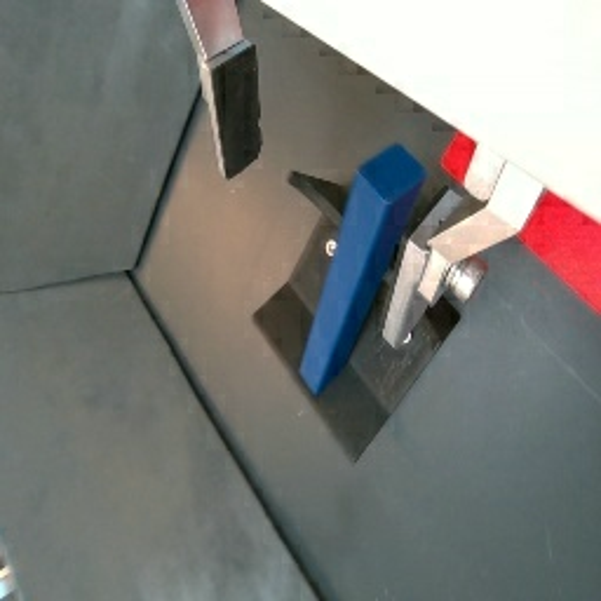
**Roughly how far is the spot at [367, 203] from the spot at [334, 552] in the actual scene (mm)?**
259

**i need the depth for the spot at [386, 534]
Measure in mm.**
300

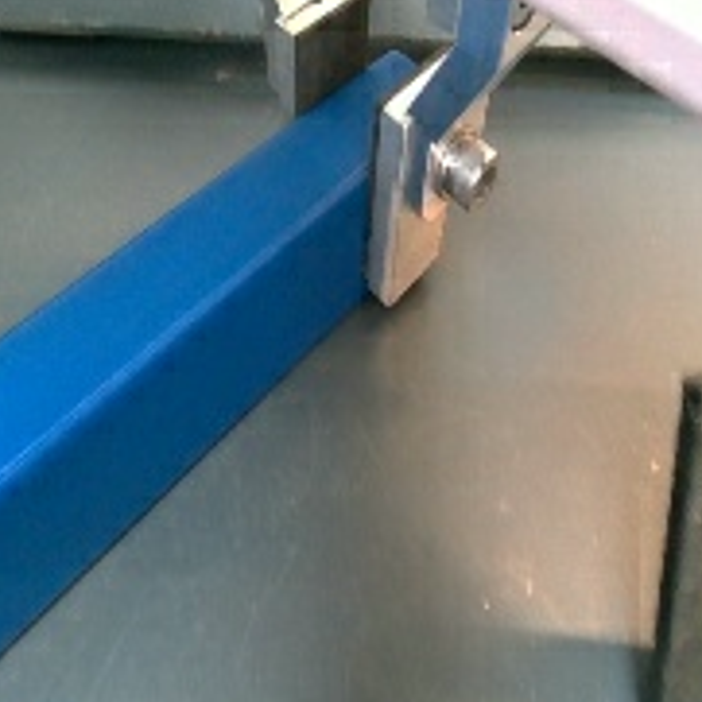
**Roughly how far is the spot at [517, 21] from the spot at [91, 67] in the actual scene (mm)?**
155

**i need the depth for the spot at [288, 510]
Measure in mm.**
120

